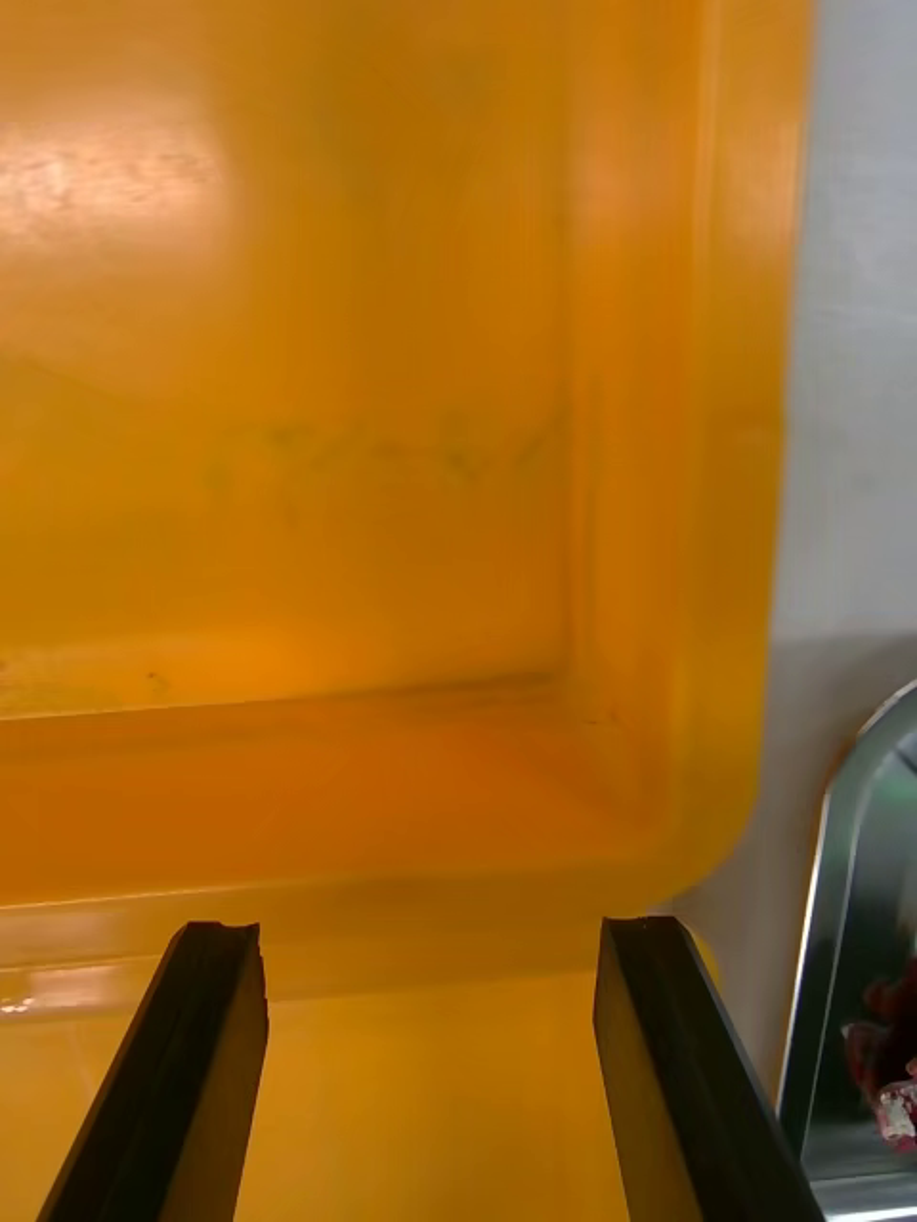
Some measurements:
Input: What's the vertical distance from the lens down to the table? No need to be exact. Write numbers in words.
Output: seven inches
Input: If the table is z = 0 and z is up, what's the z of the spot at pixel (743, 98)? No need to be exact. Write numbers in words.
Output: three inches
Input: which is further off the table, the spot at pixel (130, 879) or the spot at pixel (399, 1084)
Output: the spot at pixel (130, 879)
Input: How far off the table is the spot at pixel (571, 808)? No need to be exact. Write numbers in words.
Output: two inches
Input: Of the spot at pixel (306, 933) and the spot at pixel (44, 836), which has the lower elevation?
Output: the spot at pixel (44, 836)
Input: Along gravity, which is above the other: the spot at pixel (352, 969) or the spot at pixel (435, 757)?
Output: the spot at pixel (352, 969)
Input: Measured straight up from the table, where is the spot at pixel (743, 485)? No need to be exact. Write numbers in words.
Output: three inches
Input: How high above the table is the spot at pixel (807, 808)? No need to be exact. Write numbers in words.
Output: zero inches
